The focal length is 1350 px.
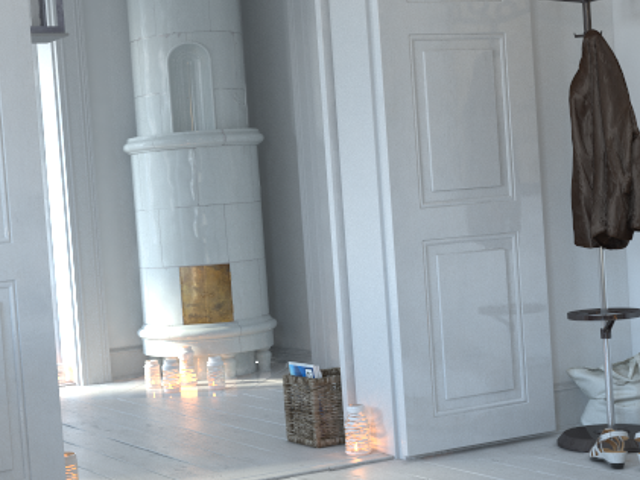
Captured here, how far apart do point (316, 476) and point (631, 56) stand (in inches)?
80.1

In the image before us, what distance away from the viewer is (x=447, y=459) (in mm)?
4794

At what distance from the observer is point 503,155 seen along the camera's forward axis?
5.01 metres

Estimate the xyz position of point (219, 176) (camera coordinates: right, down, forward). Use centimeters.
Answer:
(-54, -34, 719)

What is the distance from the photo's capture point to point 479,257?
4945mm

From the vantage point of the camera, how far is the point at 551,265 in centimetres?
523

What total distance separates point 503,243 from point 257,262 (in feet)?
8.41

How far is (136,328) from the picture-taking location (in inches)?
300

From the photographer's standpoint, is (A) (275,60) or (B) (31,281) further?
(A) (275,60)

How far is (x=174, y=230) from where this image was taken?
7.18 meters

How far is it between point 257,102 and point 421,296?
3.35 metres

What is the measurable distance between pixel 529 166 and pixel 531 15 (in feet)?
1.90

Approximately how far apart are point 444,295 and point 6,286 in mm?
1632

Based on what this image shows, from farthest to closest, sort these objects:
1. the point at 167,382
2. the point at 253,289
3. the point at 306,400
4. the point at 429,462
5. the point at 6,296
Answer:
1. the point at 253,289
2. the point at 167,382
3. the point at 306,400
4. the point at 429,462
5. the point at 6,296

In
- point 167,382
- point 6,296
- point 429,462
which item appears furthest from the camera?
point 167,382

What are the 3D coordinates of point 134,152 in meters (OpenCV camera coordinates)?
(-1.01, -0.48, 7.30)

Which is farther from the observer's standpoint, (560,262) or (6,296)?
(560,262)

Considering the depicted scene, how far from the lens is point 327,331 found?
737 cm

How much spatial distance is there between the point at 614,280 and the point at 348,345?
1097 millimetres

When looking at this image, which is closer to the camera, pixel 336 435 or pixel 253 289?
pixel 336 435

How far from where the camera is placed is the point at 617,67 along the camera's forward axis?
15.7ft

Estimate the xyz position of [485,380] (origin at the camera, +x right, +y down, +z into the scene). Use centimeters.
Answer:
(59, 51, 495)

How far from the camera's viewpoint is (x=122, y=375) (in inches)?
297
